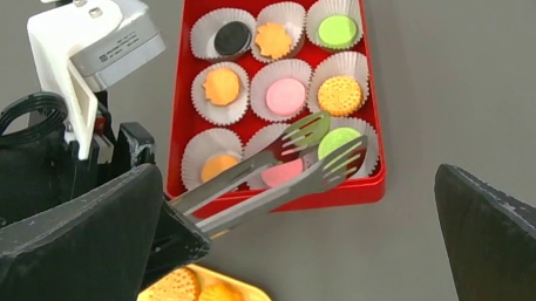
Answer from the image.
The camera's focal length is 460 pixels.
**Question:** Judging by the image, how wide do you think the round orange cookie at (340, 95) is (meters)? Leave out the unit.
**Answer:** 0.046

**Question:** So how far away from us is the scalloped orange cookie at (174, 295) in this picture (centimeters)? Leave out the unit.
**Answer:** 41.9

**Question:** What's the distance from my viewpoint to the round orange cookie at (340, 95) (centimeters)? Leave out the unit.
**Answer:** 48.7

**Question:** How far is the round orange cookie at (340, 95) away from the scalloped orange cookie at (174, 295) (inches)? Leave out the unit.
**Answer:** 10.0

